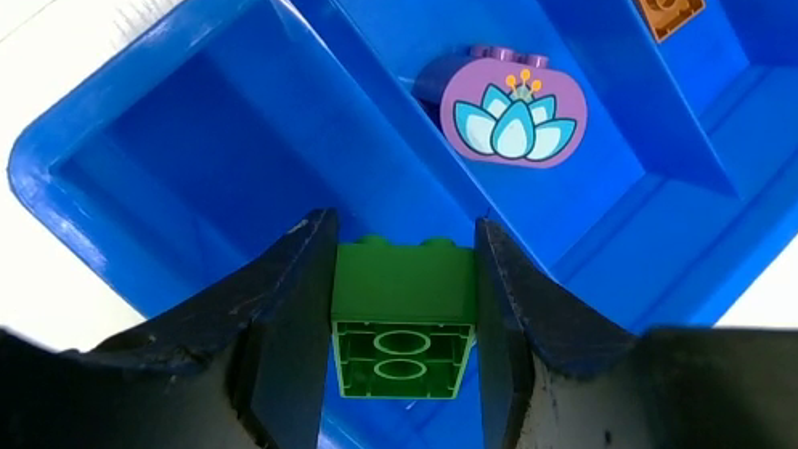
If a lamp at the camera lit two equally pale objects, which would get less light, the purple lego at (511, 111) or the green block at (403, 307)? The purple lego.
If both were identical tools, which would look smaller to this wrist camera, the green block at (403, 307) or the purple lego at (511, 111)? The purple lego.
